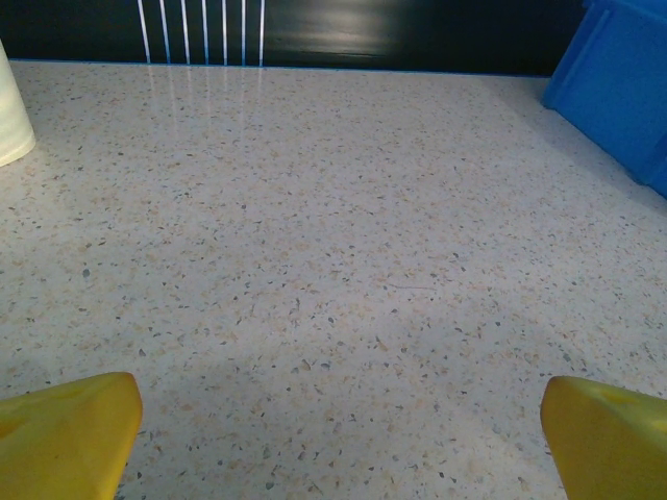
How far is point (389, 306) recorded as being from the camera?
0.728 ft

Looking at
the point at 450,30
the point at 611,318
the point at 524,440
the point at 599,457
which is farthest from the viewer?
the point at 450,30

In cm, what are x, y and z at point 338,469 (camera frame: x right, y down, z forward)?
(0.2, 8.8, 16.1)

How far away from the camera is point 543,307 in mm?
241

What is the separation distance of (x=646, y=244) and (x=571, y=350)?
146 mm

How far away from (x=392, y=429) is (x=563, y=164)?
309 millimetres

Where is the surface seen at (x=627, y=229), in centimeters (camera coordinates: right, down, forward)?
(22.9, -1.5, 31.3)

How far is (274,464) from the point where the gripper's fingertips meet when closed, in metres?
0.086

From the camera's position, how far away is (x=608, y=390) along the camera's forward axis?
3.18 inches

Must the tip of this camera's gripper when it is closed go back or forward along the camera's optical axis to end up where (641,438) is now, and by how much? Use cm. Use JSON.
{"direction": "back", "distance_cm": 2.9}

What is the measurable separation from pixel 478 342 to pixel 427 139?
0.204 meters

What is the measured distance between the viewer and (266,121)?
1.093 feet

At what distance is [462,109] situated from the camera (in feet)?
1.348

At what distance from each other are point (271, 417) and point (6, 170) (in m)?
0.223

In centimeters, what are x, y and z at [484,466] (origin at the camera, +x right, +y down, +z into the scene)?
(6.4, 9.2, 17.1)

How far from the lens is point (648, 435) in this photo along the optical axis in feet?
0.210

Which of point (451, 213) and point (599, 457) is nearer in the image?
point (599, 457)

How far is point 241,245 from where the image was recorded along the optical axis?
0.235 m

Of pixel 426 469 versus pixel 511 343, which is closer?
pixel 426 469

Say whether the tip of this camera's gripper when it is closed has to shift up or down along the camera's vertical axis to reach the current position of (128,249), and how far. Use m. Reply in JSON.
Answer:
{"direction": "up", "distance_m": 0.034}

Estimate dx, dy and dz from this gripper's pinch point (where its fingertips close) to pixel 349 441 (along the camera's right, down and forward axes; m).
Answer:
(0.006, 0.046, 0.076)

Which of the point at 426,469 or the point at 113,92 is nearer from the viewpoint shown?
the point at 426,469

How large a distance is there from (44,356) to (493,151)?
0.354 m

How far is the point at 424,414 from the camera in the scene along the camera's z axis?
0.601ft

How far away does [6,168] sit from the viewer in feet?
0.807

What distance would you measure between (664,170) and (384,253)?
0.929 feet

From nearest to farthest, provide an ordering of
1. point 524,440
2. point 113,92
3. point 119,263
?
point 524,440, point 119,263, point 113,92
